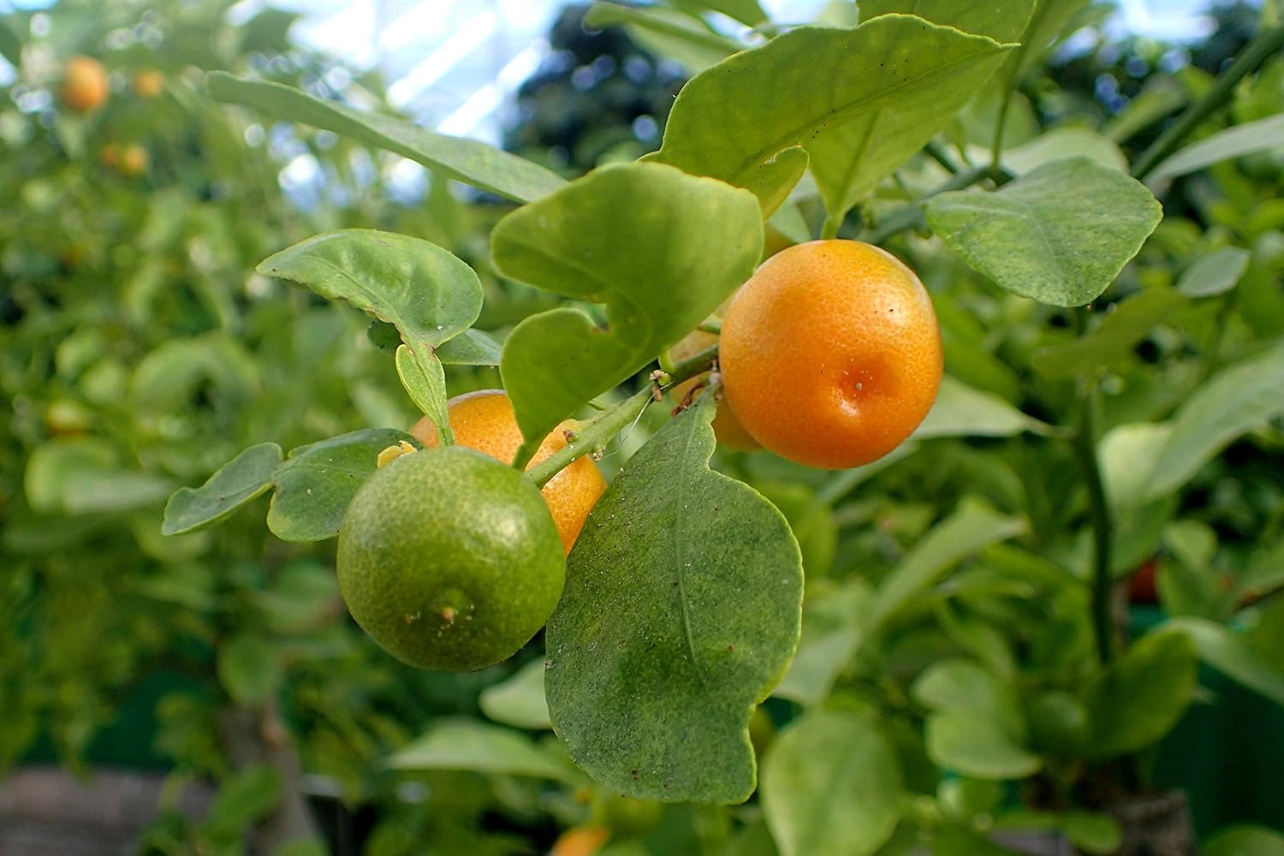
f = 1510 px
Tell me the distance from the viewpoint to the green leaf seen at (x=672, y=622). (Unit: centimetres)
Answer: 22.7 cm
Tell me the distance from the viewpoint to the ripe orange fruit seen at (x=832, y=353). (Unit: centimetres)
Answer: 25.6 cm
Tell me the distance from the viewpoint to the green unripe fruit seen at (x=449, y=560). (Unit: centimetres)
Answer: 22.2 cm
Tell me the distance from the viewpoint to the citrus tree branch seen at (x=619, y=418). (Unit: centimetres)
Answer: 25.9 cm
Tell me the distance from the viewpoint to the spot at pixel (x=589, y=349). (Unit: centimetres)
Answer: 22.7 cm
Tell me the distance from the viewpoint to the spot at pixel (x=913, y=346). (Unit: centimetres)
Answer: 26.2 cm
